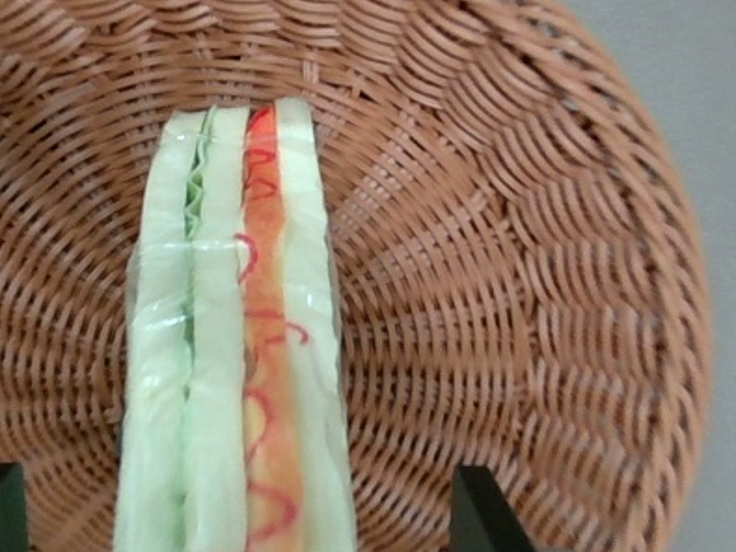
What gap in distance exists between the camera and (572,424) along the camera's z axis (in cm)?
25.0

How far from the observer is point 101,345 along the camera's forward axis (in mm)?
247

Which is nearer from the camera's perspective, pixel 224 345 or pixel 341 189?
pixel 224 345

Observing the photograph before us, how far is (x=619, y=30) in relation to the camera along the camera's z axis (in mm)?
251

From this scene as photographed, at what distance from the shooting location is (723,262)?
272mm

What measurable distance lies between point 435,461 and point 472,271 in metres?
0.071

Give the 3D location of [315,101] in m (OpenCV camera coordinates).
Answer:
(-0.017, -0.057, 0.234)

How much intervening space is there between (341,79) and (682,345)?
130mm

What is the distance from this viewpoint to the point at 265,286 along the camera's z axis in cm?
17.5

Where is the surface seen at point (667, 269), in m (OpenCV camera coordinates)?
(0.084, -0.002, 0.213)

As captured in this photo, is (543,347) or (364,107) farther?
(543,347)

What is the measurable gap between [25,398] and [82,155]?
87 mm

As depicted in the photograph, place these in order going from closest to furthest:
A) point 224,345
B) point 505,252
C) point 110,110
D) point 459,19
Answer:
point 224,345, point 459,19, point 110,110, point 505,252

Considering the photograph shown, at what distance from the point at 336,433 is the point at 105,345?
12.0 cm

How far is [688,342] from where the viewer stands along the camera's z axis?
22.2cm

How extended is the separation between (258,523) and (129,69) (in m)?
0.154

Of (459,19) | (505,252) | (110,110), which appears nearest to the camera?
(459,19)

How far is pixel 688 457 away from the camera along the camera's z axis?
0.746 feet

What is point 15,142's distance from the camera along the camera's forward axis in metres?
0.230

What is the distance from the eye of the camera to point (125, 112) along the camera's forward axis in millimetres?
231

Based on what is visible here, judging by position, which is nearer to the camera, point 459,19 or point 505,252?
point 459,19

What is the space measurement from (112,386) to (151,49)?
117 millimetres

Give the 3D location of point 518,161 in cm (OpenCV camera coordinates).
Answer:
(4.7, -3.6, 23.0)
